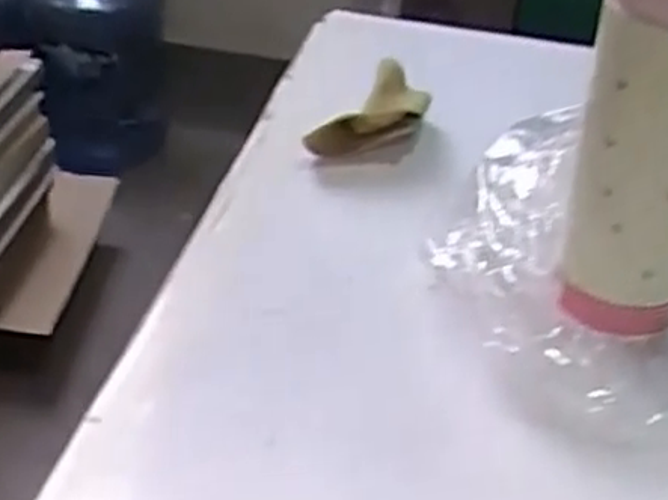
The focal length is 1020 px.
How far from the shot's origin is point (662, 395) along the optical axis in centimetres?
50.8

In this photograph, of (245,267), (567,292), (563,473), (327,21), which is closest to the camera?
(563,473)

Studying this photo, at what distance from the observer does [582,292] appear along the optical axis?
534mm

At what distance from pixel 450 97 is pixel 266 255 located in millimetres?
342

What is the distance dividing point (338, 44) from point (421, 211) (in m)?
0.265

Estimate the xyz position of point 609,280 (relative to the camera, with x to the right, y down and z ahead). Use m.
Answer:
(0.140, 0.015, 0.531)

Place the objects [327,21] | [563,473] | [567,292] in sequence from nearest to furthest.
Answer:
[563,473], [567,292], [327,21]

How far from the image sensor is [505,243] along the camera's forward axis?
52.0cm

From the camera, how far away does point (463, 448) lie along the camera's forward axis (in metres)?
0.482

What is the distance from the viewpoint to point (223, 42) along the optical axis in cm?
219.0

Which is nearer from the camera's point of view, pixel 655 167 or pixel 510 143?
pixel 655 167

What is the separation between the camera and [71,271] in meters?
1.801

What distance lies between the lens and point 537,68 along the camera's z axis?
86.8 cm

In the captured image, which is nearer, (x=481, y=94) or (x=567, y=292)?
(x=567, y=292)

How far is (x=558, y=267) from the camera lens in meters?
0.529

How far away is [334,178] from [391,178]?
0.124ft

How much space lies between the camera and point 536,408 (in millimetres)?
489

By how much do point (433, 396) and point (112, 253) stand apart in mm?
1455

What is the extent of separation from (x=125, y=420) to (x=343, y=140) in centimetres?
26.8

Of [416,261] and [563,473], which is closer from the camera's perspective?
[563,473]

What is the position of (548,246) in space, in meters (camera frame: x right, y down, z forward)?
(0.108, -0.002, 0.526)

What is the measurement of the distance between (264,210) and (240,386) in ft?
0.541

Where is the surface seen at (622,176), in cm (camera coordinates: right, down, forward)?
(13.8, -3.5, 49.9)
